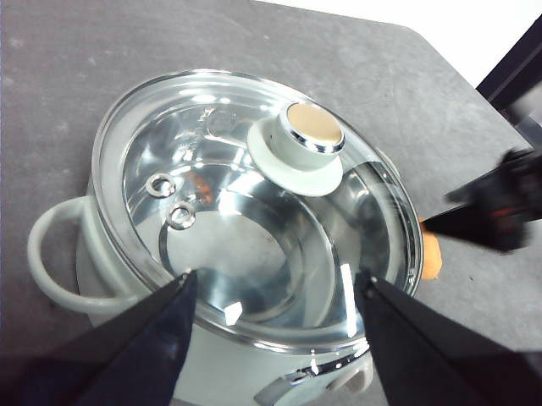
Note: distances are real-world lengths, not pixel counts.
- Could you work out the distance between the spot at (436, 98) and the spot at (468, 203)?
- 595 mm.
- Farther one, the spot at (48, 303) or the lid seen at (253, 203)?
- The lid seen at (253, 203).
